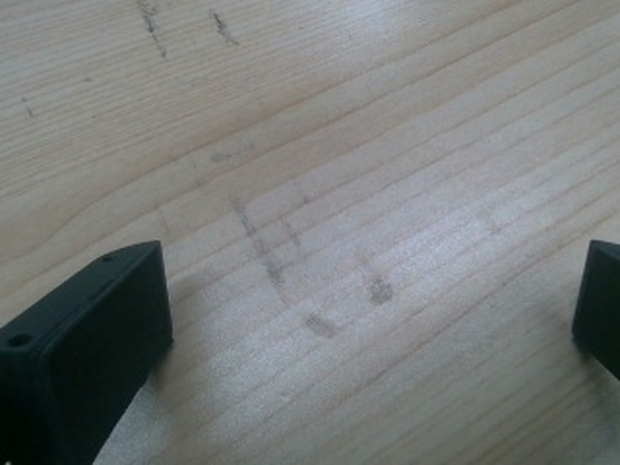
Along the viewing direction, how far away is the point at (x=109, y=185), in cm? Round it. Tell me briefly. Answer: Looking through the camera, the point at (x=109, y=185) is about 12 centimetres away.
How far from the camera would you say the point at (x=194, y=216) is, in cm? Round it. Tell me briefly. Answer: The estimated depth of the point at (x=194, y=216) from the camera is 12 centimetres.
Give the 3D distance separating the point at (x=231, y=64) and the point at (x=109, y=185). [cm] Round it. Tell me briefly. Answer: The distance separating the point at (x=231, y=64) and the point at (x=109, y=185) is roughly 5 centimetres.
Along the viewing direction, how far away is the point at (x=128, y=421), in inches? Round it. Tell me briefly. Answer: Along the camera's viewing axis, the point at (x=128, y=421) is 4 inches out.
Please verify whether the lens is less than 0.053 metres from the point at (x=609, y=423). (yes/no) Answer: no
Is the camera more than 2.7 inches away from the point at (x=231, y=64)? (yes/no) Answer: yes
